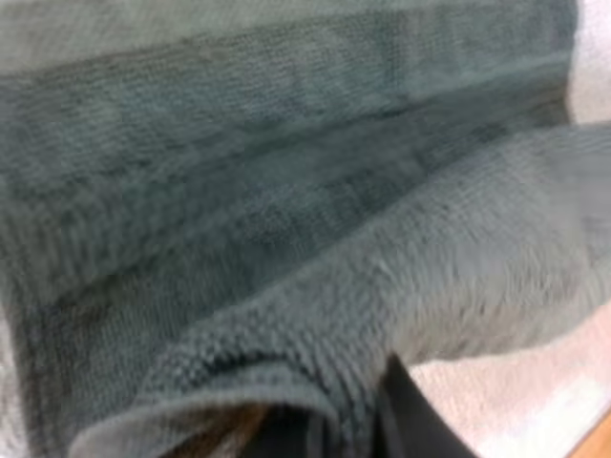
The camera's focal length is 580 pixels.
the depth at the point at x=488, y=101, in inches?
Approximately 6.6 inches
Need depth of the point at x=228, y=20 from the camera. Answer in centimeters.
Approximately 10.8 centimeters
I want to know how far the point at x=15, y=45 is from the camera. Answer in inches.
Approximately 3.4 inches
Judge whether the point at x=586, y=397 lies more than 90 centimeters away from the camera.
No
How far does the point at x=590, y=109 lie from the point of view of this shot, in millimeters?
Approximately 316 millimeters
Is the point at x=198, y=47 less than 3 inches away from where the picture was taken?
No
